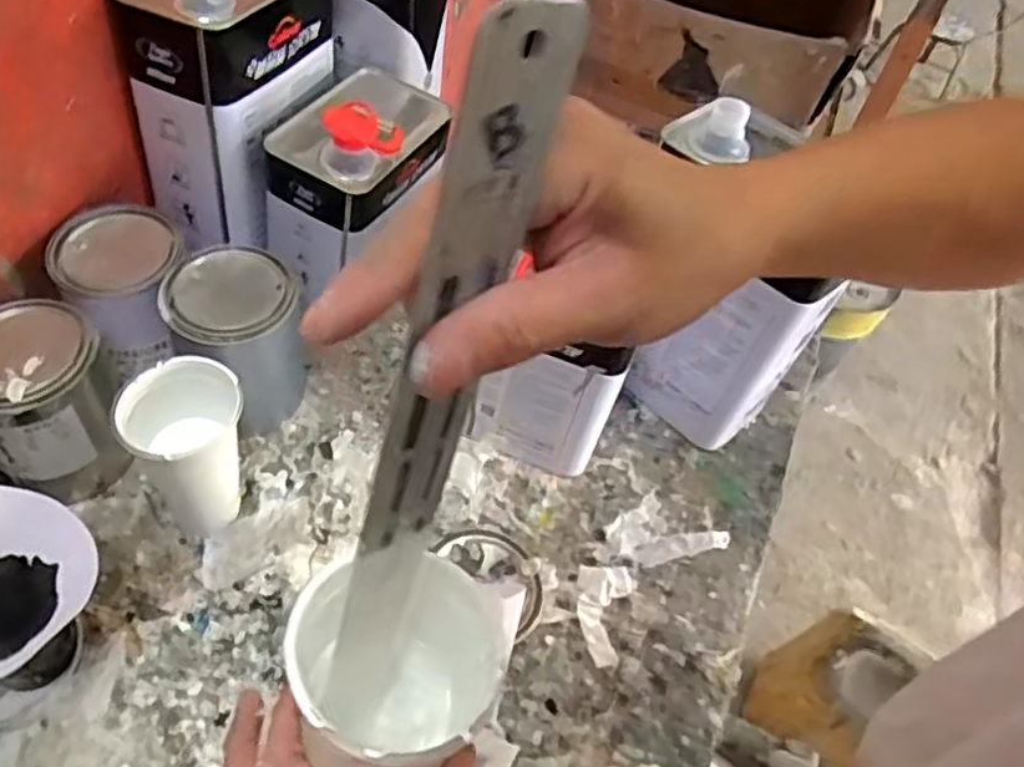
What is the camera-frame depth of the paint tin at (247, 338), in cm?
67.2
